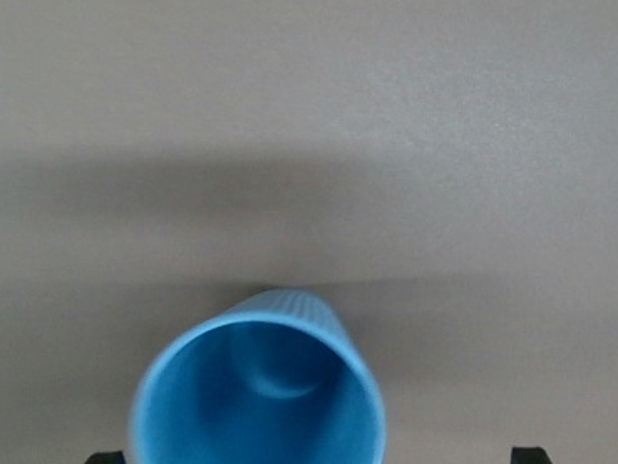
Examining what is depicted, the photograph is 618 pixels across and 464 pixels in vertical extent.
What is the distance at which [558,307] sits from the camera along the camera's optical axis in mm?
305

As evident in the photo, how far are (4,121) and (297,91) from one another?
0.442ft

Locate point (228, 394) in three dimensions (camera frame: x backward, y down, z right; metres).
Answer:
(-0.298, 0.073, -0.036)

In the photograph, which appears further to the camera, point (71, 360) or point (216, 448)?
point (71, 360)

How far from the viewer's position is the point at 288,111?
0.300m

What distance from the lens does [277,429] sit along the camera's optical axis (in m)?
0.288

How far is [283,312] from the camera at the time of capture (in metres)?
0.226

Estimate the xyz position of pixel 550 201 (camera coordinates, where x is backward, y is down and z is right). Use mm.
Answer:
(-299, -14, 115)

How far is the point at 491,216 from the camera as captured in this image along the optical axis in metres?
0.302

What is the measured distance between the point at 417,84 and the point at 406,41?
0.020 m

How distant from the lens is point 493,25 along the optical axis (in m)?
0.291

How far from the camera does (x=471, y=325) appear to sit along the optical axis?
308 millimetres

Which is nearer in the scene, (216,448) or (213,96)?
(216,448)

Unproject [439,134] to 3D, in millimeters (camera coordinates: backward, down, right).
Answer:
(-299, -45, 61)

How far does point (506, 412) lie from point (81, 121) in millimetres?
245

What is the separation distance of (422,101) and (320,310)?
0.107 m

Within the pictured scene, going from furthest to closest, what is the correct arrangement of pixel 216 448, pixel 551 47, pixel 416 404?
pixel 416 404, pixel 551 47, pixel 216 448

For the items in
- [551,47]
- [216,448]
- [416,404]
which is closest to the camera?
[216,448]

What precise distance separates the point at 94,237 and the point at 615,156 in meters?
0.248

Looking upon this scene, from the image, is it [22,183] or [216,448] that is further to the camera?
[22,183]

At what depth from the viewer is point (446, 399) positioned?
0.312 m

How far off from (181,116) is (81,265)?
84mm

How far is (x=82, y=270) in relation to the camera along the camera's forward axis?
12.31 inches
